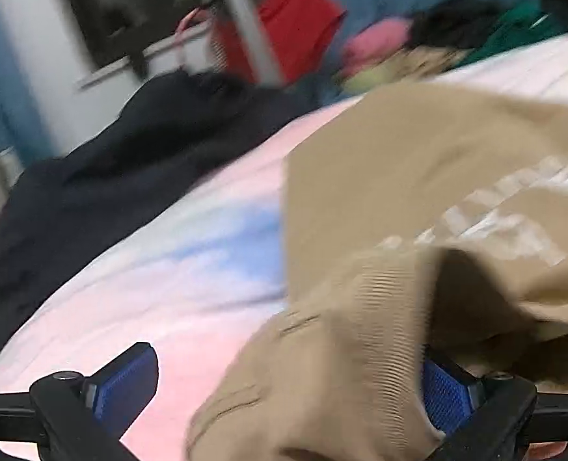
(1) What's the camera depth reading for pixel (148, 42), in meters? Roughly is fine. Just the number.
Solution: 1.8
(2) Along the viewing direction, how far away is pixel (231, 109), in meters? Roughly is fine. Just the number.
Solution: 0.6
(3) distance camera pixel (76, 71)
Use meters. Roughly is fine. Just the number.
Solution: 1.8
